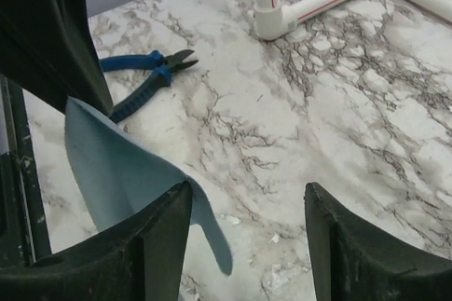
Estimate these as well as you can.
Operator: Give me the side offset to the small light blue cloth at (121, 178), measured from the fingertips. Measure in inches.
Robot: It's 1.7 in left.
